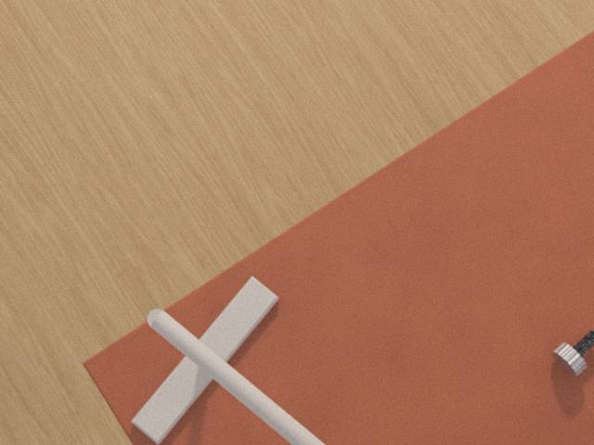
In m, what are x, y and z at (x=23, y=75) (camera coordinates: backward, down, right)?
(-1.587, -0.228, -0.424)

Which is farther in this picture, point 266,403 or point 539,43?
point 539,43

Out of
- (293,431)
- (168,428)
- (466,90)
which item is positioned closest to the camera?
(293,431)

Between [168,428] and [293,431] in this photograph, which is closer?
[293,431]

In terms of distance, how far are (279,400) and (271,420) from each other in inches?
13.16

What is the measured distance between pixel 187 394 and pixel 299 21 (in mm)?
880

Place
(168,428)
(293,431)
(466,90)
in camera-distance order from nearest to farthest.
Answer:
(293,431)
(168,428)
(466,90)

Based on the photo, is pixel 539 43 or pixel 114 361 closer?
pixel 114 361

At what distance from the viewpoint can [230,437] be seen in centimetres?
86.9

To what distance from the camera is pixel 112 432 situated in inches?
58.25

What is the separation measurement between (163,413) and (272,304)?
13.0 centimetres

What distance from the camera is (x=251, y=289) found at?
88.2cm

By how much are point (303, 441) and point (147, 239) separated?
40.35 inches

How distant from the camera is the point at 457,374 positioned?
880 mm

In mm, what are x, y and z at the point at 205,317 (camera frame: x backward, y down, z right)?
(-889, 83, -79)

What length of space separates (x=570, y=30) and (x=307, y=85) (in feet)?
1.39

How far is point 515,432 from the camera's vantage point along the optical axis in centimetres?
87.1

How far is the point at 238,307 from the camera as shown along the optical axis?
0.88 meters

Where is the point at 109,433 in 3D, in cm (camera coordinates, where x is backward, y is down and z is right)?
(-147.9, 30.5, -27.1)

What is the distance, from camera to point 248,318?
34.54 inches

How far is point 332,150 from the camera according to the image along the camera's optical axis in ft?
5.14

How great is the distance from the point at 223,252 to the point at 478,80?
1.568 feet

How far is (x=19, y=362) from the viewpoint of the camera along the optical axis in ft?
4.92
